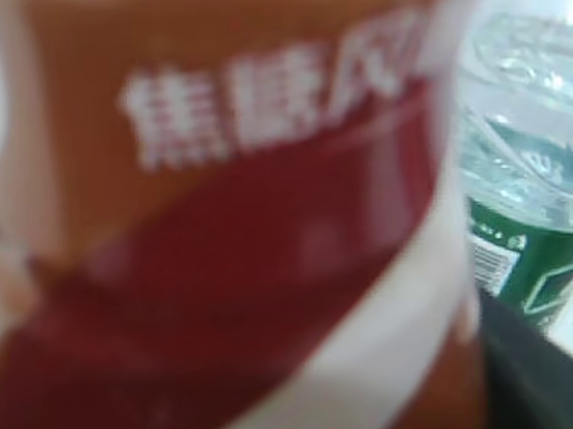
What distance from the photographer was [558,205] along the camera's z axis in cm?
19.9

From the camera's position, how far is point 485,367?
8.9cm

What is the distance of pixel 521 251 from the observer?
204 mm

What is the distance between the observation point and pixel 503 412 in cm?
8.4

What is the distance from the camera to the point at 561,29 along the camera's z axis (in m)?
0.19

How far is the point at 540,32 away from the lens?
0.638ft
